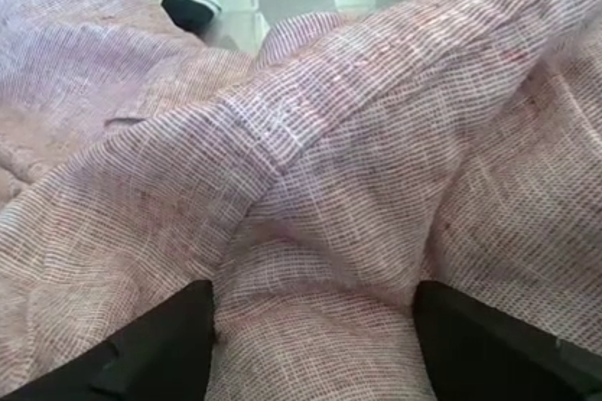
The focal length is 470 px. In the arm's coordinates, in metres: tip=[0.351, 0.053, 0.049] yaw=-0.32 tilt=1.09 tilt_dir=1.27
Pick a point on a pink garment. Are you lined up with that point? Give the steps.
Pink garment: at (472, 140)
Going straight down, the gripper lands at: (321, 307)
Gap right in the image ≈ 0.030 m
Gap up in the image ≈ 0.016 m
Image right, in the arm's axes = (cos(yaw), sin(yaw)) = (cos(-0.32), sin(-0.32)) = (0.949, -0.315)
Image up, in the arm's axes = (-sin(yaw), cos(yaw)) = (0.315, 0.949)
Move = gap right * image right + gap up * image up = 0.030 * (0.949, -0.315) + 0.016 * (0.315, 0.949) = (0.034, 0.006) m
Target = tip + move = (0.351, 0.053) + (0.034, 0.006) = (0.385, 0.059) m
Length of the move = sqrt(0.034^2 + 0.006^2) = 0.035 m
Lined up (within 0.02 m)? 0.035 >= 0.02, so no
